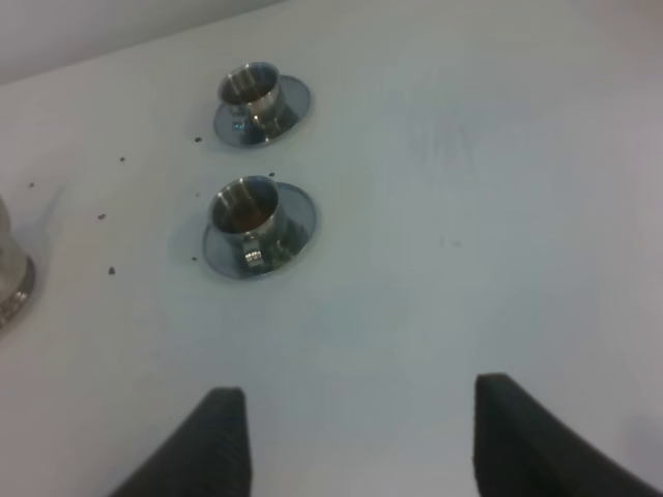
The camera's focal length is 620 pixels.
Query: depth of pixel 113,17
In centimetres, please. Leave out the unit.
Result: 72.2
Query: Work out how far pixel 59,130 is from the camera's viewpoint. In centimetres, please. Leave out the unit.
Result: 67.4
Query: Need to know if pixel 310,396 is further from the camera than pixel 329,196.
Result: no
Query: Along the viewing direction, how far away is pixel 626,36 in centimetres? Leave out the unit.
Result: 54.2
Query: What is the distance between the camera and pixel 510,154 in centimetres? Leave out the unit.
Result: 49.3
